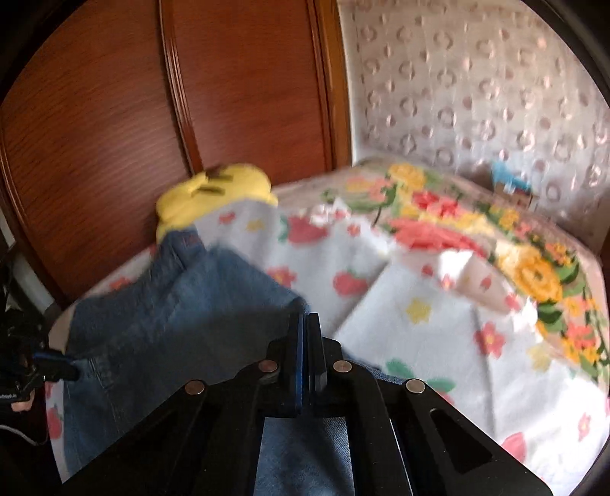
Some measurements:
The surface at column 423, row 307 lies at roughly 23.4 cm from the camera.
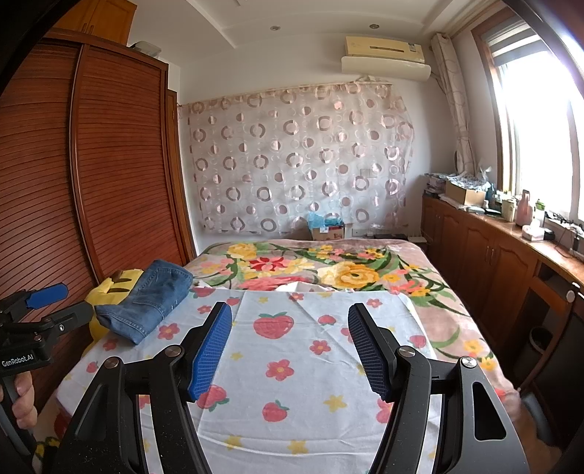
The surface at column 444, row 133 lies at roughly 188.3 cm from the camera.
